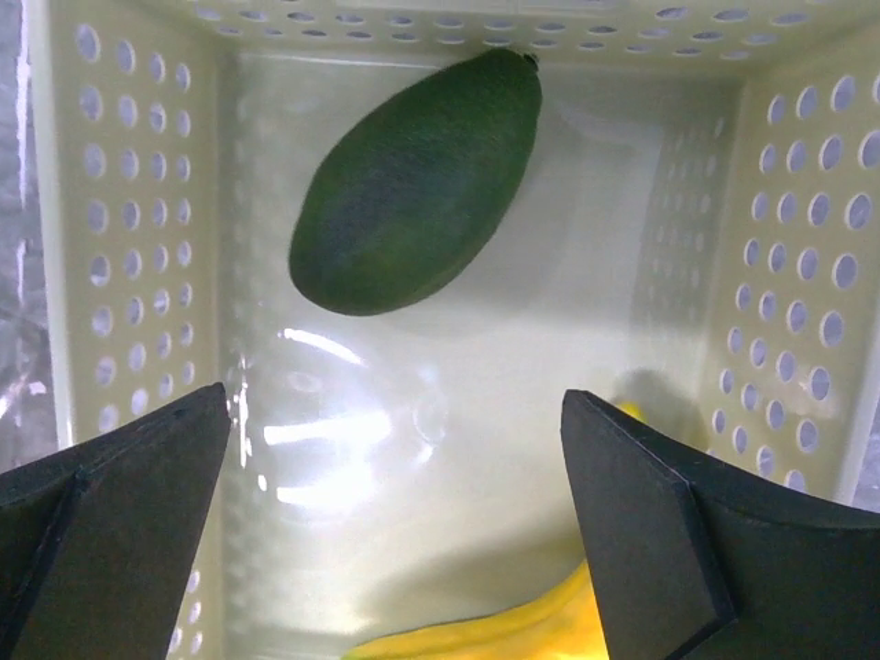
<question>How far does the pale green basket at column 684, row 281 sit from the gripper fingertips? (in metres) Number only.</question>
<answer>0.131</answer>
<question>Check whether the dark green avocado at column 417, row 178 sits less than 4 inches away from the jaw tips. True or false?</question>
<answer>True</answer>
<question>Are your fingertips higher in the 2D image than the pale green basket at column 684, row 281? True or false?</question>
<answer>False</answer>
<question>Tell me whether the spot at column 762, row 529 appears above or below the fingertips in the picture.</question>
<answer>Below</answer>
